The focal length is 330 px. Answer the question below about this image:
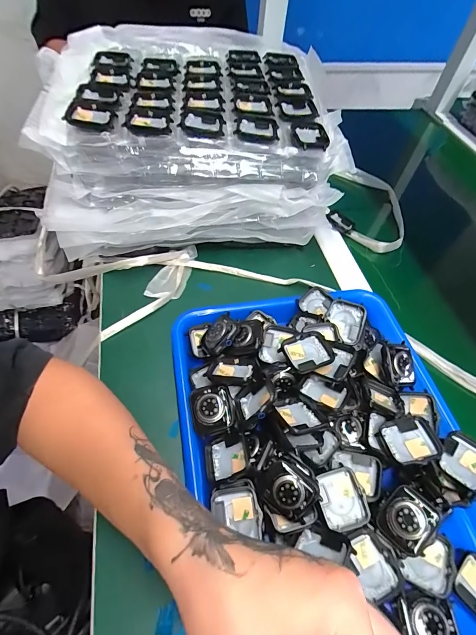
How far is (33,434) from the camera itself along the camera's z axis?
0.860 feet

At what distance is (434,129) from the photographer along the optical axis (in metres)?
0.784

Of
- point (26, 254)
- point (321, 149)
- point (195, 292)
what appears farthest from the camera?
point (26, 254)

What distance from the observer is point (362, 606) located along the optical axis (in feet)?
0.489

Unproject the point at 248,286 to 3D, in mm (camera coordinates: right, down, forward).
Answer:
(14, -40, 425)

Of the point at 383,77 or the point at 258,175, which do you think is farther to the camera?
the point at 383,77

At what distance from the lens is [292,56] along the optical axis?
0.462 metres

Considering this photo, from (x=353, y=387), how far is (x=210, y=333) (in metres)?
0.148

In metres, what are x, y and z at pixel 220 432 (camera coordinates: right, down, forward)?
(-0.015, 0.099, 0.280)

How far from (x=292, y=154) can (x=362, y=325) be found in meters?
0.197

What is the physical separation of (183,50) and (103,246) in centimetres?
32.6

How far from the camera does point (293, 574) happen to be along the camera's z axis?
0.157 m

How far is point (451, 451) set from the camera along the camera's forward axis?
28.5cm

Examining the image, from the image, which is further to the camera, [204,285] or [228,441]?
[204,285]

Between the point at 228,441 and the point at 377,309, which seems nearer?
the point at 228,441

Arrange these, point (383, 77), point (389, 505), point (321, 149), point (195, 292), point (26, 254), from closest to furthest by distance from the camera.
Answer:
point (389, 505)
point (321, 149)
point (195, 292)
point (26, 254)
point (383, 77)

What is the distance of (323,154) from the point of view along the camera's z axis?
14.03 inches

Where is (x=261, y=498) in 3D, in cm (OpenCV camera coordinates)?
(1.9, 14.3, 25.8)

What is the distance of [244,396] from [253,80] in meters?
0.395

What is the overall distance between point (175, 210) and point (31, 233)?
623 mm

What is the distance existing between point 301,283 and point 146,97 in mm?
289

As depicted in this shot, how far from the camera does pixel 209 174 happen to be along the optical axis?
1.183ft

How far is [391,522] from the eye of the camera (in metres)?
0.255
